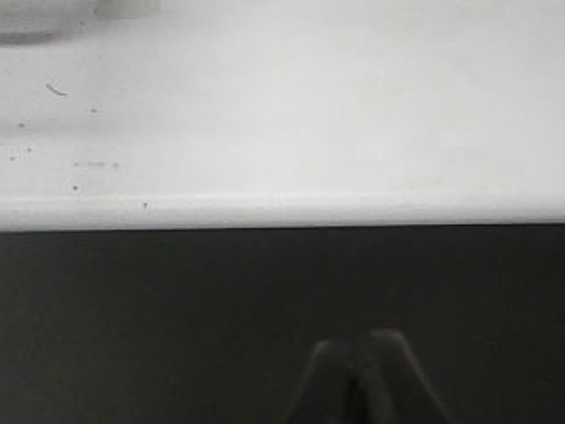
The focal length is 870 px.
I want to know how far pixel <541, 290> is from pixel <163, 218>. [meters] Approximately 0.799m.
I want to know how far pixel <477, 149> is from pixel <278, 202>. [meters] Approximately 0.091m.
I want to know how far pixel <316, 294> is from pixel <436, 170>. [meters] Approximately 0.742m.
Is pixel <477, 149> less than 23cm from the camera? no
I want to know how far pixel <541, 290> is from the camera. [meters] 1.083m or so.
